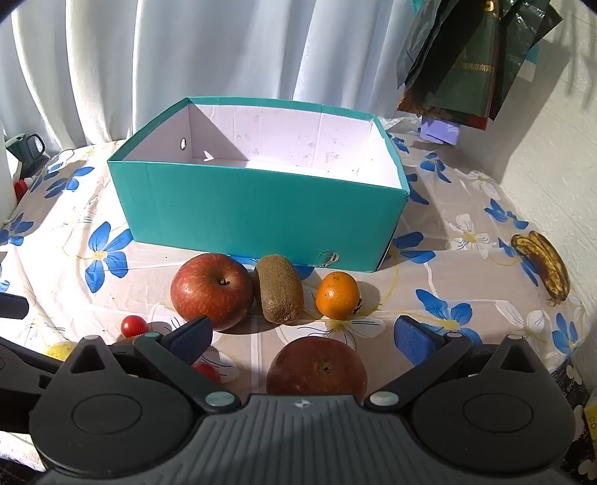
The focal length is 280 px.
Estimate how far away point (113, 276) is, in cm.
25.2
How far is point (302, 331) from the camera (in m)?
0.242
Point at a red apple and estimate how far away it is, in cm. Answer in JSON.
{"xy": [212, 285], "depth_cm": 20.2}
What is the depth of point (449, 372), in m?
0.065
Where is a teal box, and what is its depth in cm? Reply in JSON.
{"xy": [252, 177], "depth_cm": 22.6}
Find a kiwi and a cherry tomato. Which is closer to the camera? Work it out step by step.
Kiwi: at (278, 288), depth ≈ 22.9 cm
Cherry tomato: at (133, 325), depth ≈ 19.8 cm
Depths: 19.8 < 22.9
Answer: cherry tomato
